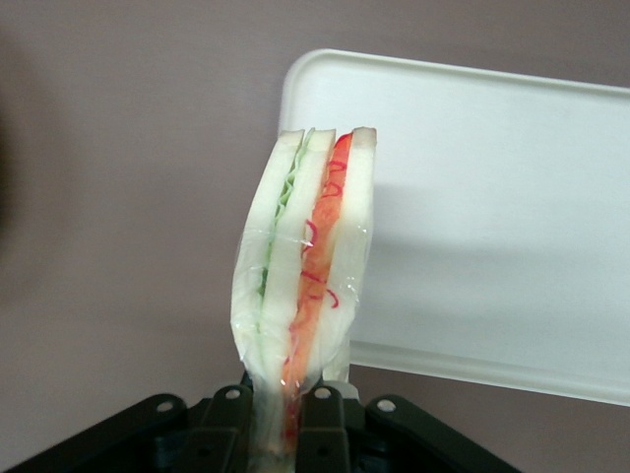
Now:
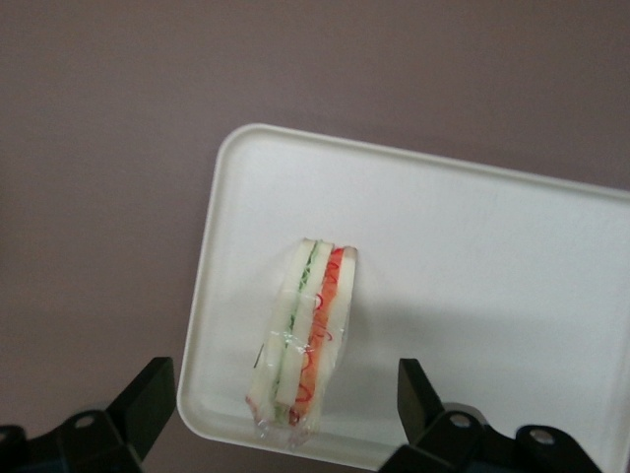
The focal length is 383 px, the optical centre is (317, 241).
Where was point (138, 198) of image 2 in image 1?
[209, 134]
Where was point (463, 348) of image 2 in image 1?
[528, 264]
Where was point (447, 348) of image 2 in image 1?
[513, 265]
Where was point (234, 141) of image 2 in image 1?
[302, 69]
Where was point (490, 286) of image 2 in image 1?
[558, 204]
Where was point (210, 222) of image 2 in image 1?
hidden
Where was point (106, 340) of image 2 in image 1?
[191, 270]
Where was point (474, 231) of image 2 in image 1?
[545, 149]
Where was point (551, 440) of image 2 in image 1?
on the gripper
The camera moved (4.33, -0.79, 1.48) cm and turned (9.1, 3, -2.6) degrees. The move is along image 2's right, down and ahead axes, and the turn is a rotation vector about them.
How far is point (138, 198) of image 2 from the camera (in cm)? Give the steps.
Same point in image 1: (209, 134)
Lens distortion: small
Without the rotation = (209, 134) rotated by (-9.1, -3, 2.6) degrees = (194, 191)
Shift in x = 194 - 138 = 56 px
Pixels from centre = 194 - 317 = -123 px
Depth = (focal length * move right - pixels from centre * move ahead) / shift = (383 * 4.33 - (-123) * 1.48) / 56 = (1658.39 - (-182.04)) / 56 = 1840.43 / 56 = 32.9 cm
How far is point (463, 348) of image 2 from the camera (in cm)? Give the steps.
Same point in image 1: (528, 264)
Lens distortion: small
Without the rotation = (528, 264) rotated by (-9.1, -3, 2.6) degrees = (505, 334)
Shift in x = 505 - 463 = 42 px
Pixels from centre = 505 - 317 = 188 px
Depth = (focal length * move right - pixels from centre * move ahead) / shift = (383 * 4.33 - 188 * 1.48) / 42 = (1658.39 - 278.24) / 42 = 1380.15 / 42 = 32.9 cm
